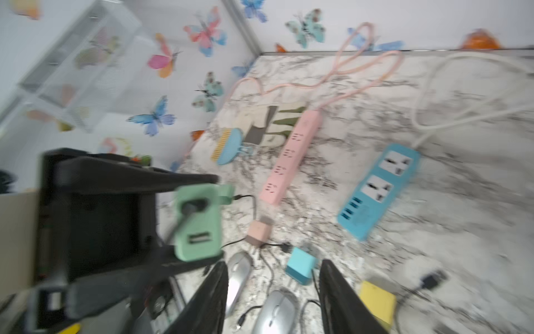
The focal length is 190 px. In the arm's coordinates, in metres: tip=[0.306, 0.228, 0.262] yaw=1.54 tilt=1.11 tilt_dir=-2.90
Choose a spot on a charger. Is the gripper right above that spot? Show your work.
Charger: at (197, 223)
Where the gripper would land: (349, 290)
Error right in the image ≈ -0.035 m
Error up in the image ≈ 0.022 m
Image right, in the arm's axes = (cos(yaw), sin(yaw)) = (cos(1.54), sin(1.54)) = (0.031, 1.000)
Image up, in the arm's axes = (-sin(yaw), cos(yaw)) = (-1.000, 0.031)
Move = error right × image right + error up × image up = -0.035 × (0.031, 1.000) + 0.022 × (-1.000, 0.031) = (-0.023, -0.034) m
New position = tip + move = (0.306, 0.228) + (-0.023, -0.034) = (0.283, 0.194) m
Distance to move = √((-0.023)² + (-0.034)²) = 0.041 m
Lined up (within 0.02 m)? 0.041 ≥ 0.02, so no
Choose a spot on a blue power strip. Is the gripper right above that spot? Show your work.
Blue power strip: at (378, 190)
Where the gripper would land: (349, 290)
Error right in the image ≈ 0.075 m
Error up in the image ≈ 0.123 m
Image right, in the arm's axes = (cos(yaw), sin(yaw)) = (cos(1.54), sin(1.54)) = (0.031, 1.000)
Image up, in the arm's axes = (-sin(yaw), cos(yaw)) = (-1.000, 0.031)
Move = error right × image right + error up × image up = 0.075 × (0.031, 1.000) + 0.123 × (-1.000, 0.031) = (-0.121, 0.079) m
New position = tip + move = (0.306, 0.228) + (-0.121, 0.079) = (0.185, 0.307) m
Distance to move = √((-0.121)² + 0.079²) = 0.145 m
Lined up (within 0.02 m)? 0.145 ≥ 0.02, so no
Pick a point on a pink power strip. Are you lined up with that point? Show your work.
Pink power strip: at (292, 155)
Where the gripper would land: (349, 290)
Error right in the image ≈ -0.065 m
Error up in the image ≈ 0.235 m
Image right, in the arm's axes = (cos(yaw), sin(yaw)) = (cos(1.54), sin(1.54)) = (0.031, 1.000)
Image up, in the arm's axes = (-sin(yaw), cos(yaw)) = (-1.000, 0.031)
Move = error right × image right + error up × image up = -0.065 × (0.031, 1.000) + 0.235 × (-1.000, 0.031) = (-0.237, -0.058) m
New position = tip + move = (0.306, 0.228) + (-0.237, -0.058) = (0.069, 0.170) m
Distance to move = √((-0.237)² + (-0.058)²) = 0.244 m
Lined up (within 0.02 m)? 0.244 ≥ 0.02, so no
